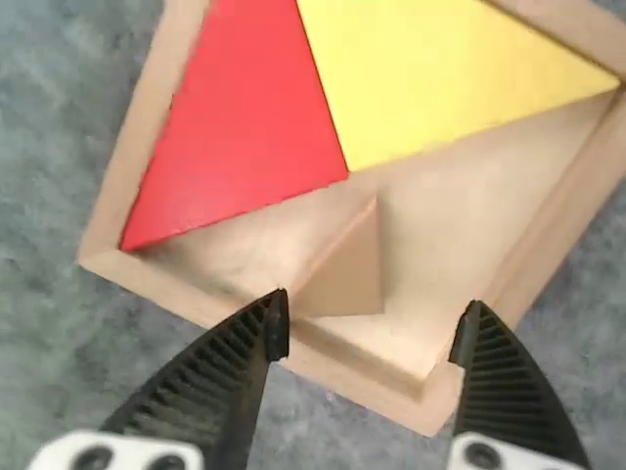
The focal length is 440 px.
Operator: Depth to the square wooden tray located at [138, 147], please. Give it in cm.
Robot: 12.2 centimeters
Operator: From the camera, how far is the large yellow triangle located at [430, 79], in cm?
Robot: 11.4 centimeters
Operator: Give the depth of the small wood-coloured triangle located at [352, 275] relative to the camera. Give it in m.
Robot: 0.132 meters
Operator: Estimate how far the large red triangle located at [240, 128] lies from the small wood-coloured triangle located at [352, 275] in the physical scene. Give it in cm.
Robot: 5.3 centimeters
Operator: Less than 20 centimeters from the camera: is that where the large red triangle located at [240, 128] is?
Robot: Yes
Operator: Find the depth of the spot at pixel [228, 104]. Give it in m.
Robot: 0.117 meters
